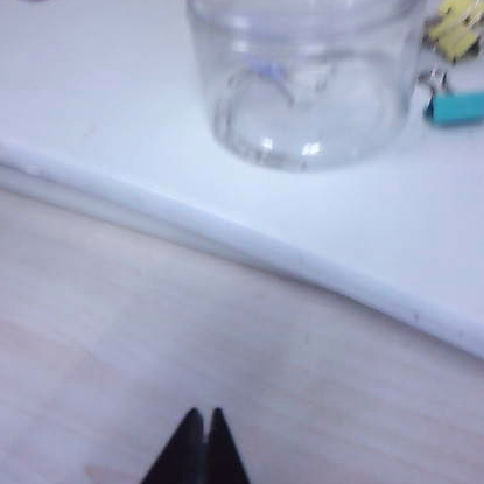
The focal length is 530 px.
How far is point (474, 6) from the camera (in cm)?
30.0
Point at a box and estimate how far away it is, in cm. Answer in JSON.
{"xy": [304, 61], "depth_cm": 20.0}
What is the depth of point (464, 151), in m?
0.229
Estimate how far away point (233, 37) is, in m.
0.205
